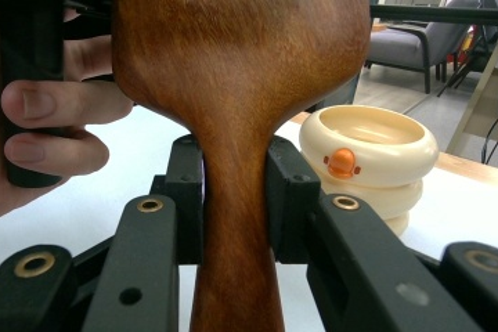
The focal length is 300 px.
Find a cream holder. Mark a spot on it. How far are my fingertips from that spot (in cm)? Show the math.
Where the fingertips would meet: pixel (232, 183), depth: about 11.2 cm
Cream holder: pixel (371, 150), depth: about 20.7 cm
Ahead = object depth - fingertip depth = 20.7 - 11.2 = 9.5 cm
Right of the fingertips: about 10.4 cm
Down from the fingertips: about -1.7 cm
Straight-line distance = sqrt(ahead^2 + right^2 + down^2) = sqrt(9.5^2 + 10.4^2 + (-1.7)^2) = 14.2 cm
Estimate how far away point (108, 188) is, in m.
0.336
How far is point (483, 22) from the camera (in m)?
0.866
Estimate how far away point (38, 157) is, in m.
0.134
